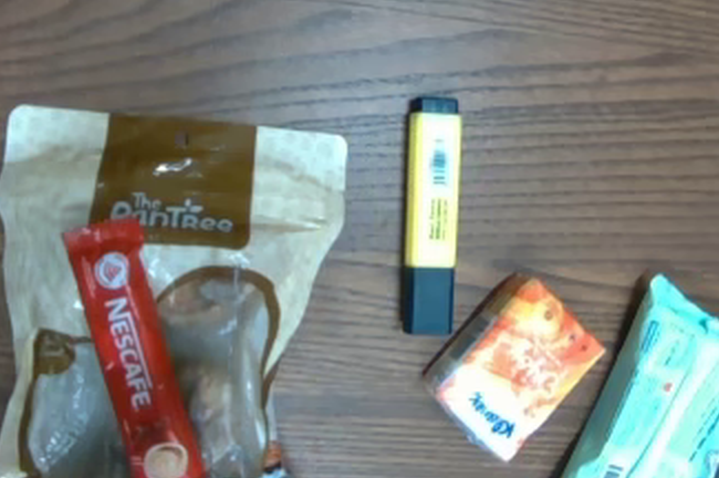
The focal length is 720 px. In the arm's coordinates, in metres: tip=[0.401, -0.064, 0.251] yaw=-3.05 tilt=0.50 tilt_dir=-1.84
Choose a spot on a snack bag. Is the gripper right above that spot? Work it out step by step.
Snack bag: pixel (164, 306)
Where the gripper would land: (251, 250)
Gap right in the image ≈ -0.037 m
Gap up in the image ≈ -0.025 m
Image right, in the arm's axes = (cos(yaw), sin(yaw)) = (cos(-3.05), sin(-3.05)) = (-0.996, -0.091)
Image up, in the arm's axes = (-sin(yaw), cos(yaw)) = (0.091, -0.996)
Move = gap right × image right + gap up × image up = -0.037 × (-0.996, -0.091) + (-0.025) × (0.091, -0.996) = (0.035, 0.028) m
New position = tip + move = (0.401, -0.064) + (0.035, 0.028) = (0.436, -0.036) m
Length of the move = √(0.035² + 0.028²) = 0.045 m
Lined up (within 0.02 m)? 0.045 ≥ 0.02, so no
